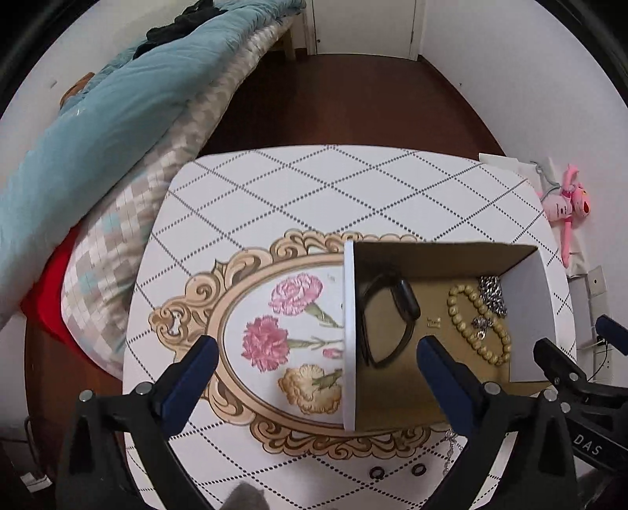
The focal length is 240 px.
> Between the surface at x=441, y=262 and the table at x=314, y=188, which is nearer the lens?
the surface at x=441, y=262
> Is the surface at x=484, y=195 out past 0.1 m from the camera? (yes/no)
yes
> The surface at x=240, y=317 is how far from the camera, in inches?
about 8.2 in
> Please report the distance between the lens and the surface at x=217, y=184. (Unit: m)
about 0.273 m
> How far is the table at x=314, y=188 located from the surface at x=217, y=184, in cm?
about 12.5 cm
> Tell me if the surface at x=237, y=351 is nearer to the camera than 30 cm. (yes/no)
yes
